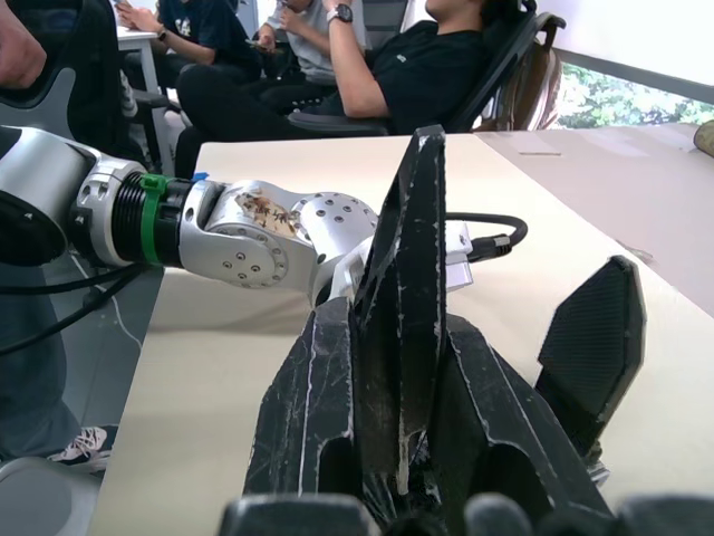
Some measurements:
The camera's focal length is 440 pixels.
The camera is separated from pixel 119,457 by 214 mm.
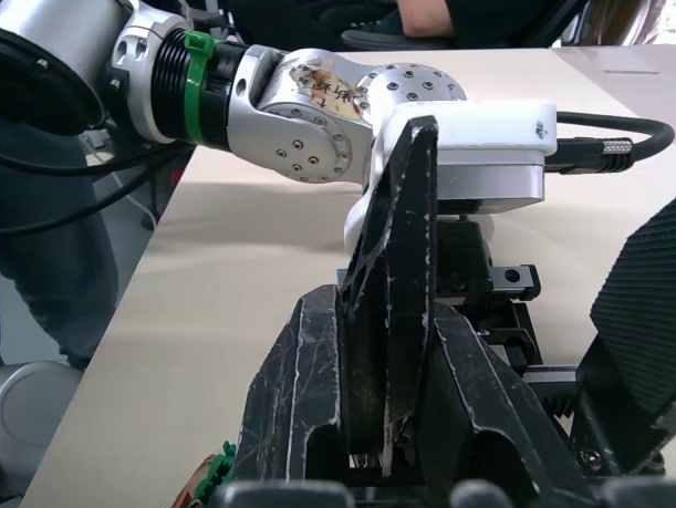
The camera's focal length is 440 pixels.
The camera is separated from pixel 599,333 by 100 mm.
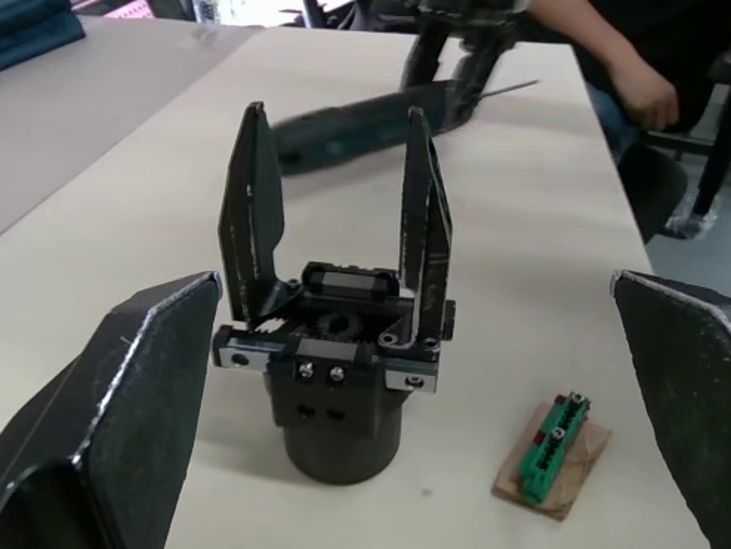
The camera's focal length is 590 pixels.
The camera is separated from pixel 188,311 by 86 mm.
